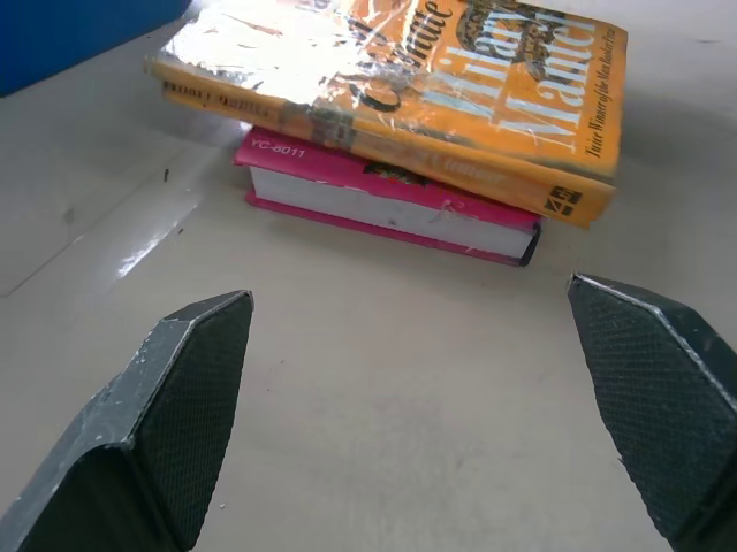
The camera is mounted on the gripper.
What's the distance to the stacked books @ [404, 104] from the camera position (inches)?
About 8.6 inches
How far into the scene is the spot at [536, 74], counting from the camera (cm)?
About 24.0 centimetres
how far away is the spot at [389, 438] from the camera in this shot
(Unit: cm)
About 17.4 centimetres
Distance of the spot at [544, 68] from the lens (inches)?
About 9.6 inches
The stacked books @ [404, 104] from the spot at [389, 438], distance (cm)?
About 15.3 centimetres
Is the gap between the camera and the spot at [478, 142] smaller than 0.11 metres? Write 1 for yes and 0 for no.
0
